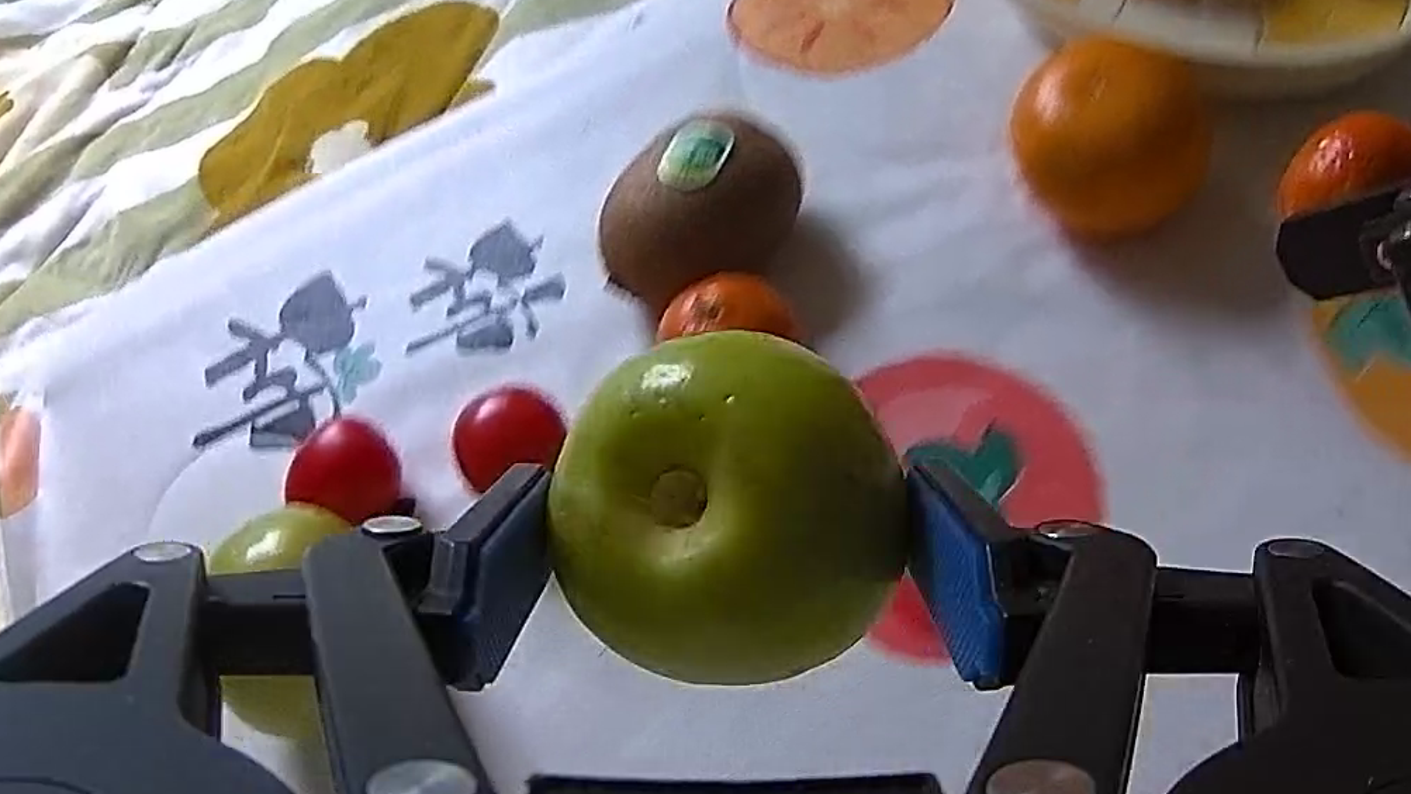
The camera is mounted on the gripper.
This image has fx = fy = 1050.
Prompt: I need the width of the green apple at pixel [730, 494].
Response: About 4.7 cm.

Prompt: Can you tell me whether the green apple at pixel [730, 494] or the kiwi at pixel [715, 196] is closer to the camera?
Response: The green apple.

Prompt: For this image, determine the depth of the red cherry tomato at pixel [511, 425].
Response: About 25.7 cm.

